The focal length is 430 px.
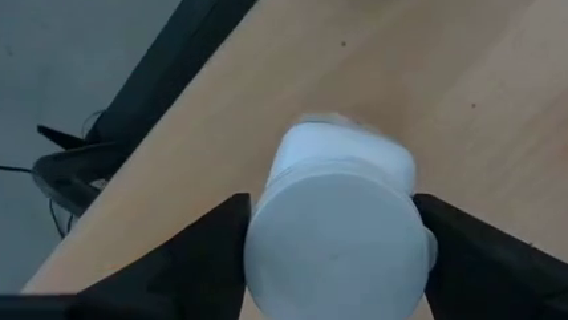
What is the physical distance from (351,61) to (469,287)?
0.105 m

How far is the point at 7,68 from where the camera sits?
1.293 metres

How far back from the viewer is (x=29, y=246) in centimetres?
135.1

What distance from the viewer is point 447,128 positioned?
16.0 centimetres

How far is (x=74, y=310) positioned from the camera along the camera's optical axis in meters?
0.035

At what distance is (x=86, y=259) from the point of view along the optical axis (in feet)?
0.645

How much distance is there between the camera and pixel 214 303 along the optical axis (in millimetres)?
74

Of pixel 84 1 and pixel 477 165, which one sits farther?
pixel 84 1

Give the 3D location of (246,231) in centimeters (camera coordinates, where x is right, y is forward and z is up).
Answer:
(-0.8, 9.3, -1.5)

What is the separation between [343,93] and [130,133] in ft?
2.028

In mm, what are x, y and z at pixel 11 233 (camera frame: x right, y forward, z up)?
(-842, 1357, -224)

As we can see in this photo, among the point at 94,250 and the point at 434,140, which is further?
the point at 94,250

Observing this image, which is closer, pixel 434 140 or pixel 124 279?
pixel 124 279

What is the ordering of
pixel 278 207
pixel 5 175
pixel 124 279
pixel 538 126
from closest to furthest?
1. pixel 124 279
2. pixel 278 207
3. pixel 538 126
4. pixel 5 175

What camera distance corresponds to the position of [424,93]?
16.0 centimetres

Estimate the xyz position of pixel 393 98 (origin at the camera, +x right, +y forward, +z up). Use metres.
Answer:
(0.042, 0.162, 0.023)

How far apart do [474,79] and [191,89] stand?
110mm

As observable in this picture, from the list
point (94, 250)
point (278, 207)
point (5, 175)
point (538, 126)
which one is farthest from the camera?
point (5, 175)

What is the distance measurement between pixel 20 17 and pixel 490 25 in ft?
4.740

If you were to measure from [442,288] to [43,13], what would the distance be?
1.441 meters

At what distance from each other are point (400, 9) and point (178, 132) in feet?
0.330

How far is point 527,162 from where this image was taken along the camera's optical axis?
0.157 m

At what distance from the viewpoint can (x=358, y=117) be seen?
0.544 ft
